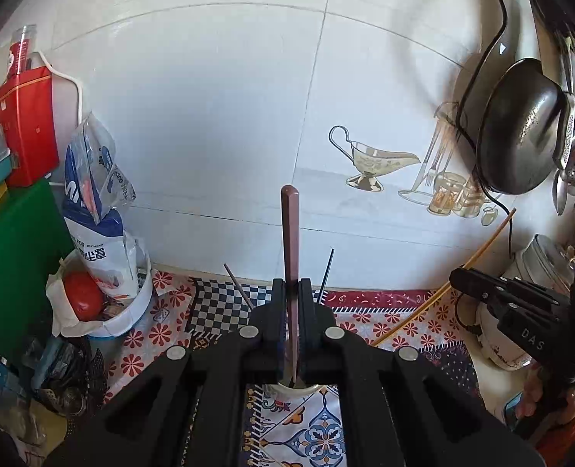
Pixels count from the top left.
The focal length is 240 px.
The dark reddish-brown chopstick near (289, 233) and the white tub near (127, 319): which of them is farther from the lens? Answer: white tub
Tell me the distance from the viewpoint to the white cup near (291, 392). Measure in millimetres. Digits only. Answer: 234
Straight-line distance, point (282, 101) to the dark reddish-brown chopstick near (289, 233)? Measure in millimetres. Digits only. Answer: 200
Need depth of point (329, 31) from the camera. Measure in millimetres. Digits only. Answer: 183
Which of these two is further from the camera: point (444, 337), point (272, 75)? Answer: point (444, 337)
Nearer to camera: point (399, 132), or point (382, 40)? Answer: point (382, 40)
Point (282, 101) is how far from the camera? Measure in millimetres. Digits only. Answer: 238
